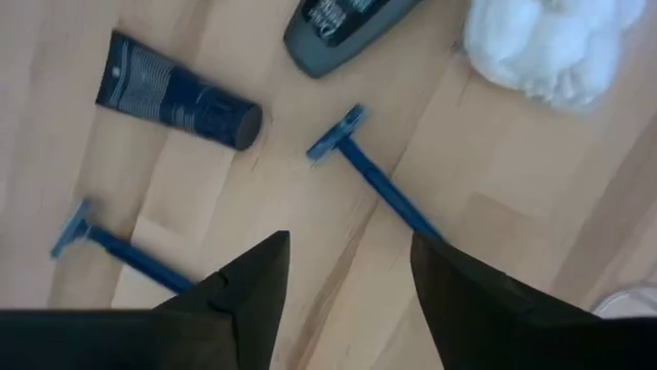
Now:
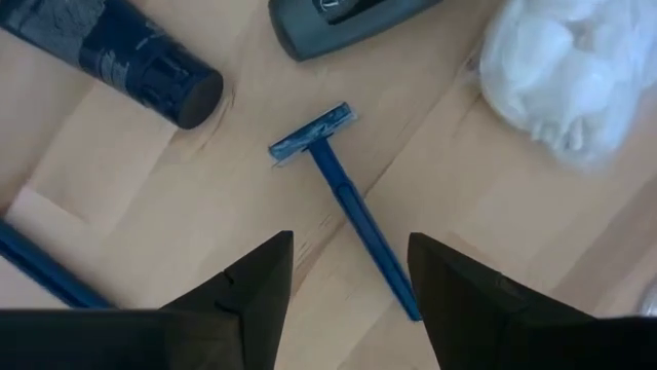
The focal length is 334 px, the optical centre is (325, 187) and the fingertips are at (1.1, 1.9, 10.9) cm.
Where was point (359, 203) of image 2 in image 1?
[387, 182]
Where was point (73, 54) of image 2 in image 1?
[155, 115]
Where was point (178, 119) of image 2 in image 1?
[235, 145]
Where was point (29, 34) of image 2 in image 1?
[124, 107]
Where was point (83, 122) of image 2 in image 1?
[168, 162]
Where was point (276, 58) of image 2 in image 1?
[299, 81]
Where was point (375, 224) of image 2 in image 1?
[405, 197]
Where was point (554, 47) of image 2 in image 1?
[525, 17]
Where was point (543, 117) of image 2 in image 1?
[532, 76]
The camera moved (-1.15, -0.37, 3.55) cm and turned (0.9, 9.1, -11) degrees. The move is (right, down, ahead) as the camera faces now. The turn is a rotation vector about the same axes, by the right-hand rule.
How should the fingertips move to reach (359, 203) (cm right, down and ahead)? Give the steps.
Match in image 1: (387, 182)
Lens distortion: small
Corrected for the turn = (387, 182) rotated by (-0.9, -9.1, 11) degrees = (333, 194)
Disparity in x = 333 − 359 = -26 px
Pixels from centre = 333 − 325 = 8 px
Depth = (focal length × move right − pixels from centre × move ahead) / disparity = (334 × (-1.15) − 8 × 3.55) / (-26) = (-384.1 − 28.4) / (-26) = -412.5 / (-26) = 15.9 cm
Right of the camera = (x − centre x) × depth / focal length = (359 − 325) × 15.9 / 334 = 1.6 cm
Down from the camera = (y − centre y) × depth / focal length = (203 − 187) × 15.9 / 334 = 0.8 cm
From the fingertips = (right, down, depth) − fingertips = (1.6, 0.8, 15.9) − (1.1, 1.9, 10.9) = (0.5, -1.1, 5.0) cm
Between the fingers? no
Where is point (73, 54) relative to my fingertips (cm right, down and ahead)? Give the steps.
Match in image 1: (155, 115)
Lens distortion: small
Corrected for the turn = (155, 115) rotated by (-0.9, -9.1, 11) degrees = (102, 74)
Disparity in x = 102 − 73 = 29 px
Pixels from centre = 102 − 325 = -223 px
Depth = (focal length × move right − pixels from centre × move ahead) / disparity = (334 × (-1.15) − (-223) × 3.55) / 29 = (-384.1 − (-791.65)) / 29 = 407.55 / 29 = 14.1 cm
Right of the camera ≈ -10.8 cm
Down from the camera ≈ -5.7 cm
From the fingertips = (right, down, depth) − fingertips = (-10.8, -5.7, 14.1) − (1.1, 1.9, 10.9) = (-11.9, -7.6, 3.2) cm
Between the fingers? no
